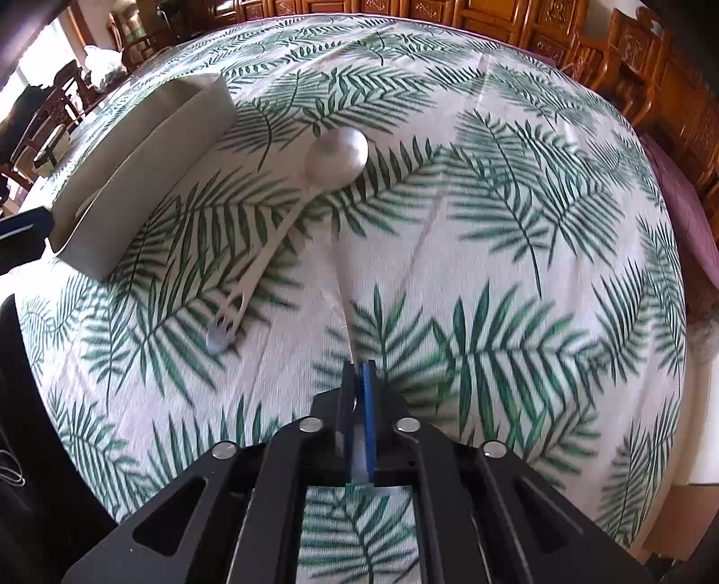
How far from the camera would you say point x=419, y=101 is? approx. 20.0 centimeters
How far from the camera would you say point x=395, y=535 is? approx. 10.0 centimeters
How far from the camera would you say point x=464, y=409 is? approx. 12.1 centimeters
How far from the camera would you say point x=332, y=449 is? approx. 7.3 centimeters
How far from the camera would you say point x=380, y=76 is? approx. 22.2 centimeters
